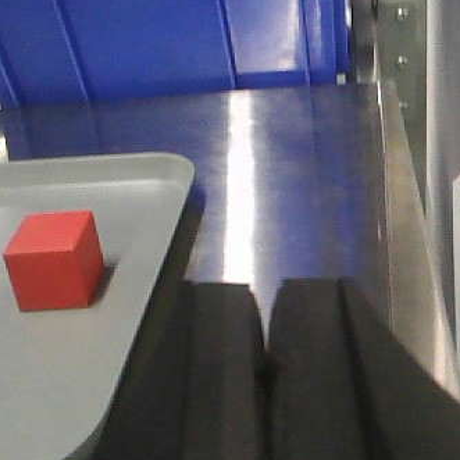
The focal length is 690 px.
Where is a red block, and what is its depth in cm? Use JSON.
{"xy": [53, 253], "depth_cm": 33.1}
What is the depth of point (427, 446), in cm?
7.1
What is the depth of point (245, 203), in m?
0.43
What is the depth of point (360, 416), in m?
0.08
